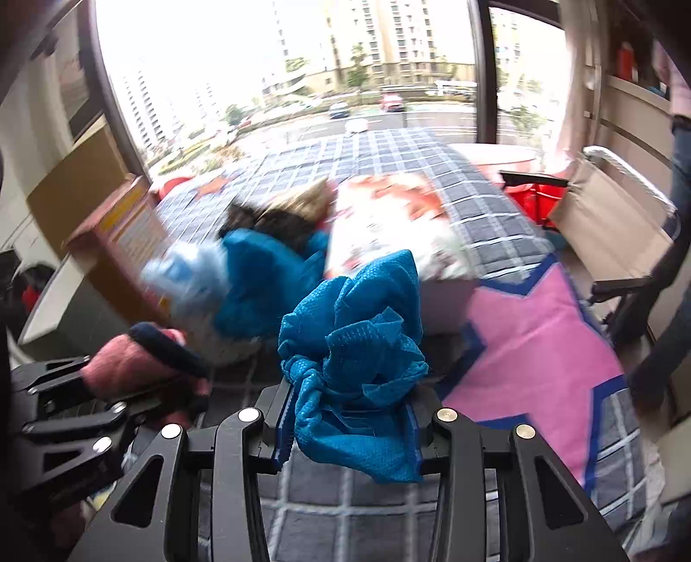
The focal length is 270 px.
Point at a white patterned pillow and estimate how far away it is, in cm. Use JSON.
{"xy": [389, 221], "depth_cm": 18.6}
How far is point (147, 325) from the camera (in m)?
0.114
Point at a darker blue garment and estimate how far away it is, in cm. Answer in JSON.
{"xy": [259, 277], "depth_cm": 16.5}
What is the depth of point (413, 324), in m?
0.102
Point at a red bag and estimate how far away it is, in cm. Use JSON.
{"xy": [536, 195], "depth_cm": 63.5}
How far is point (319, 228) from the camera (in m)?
0.242
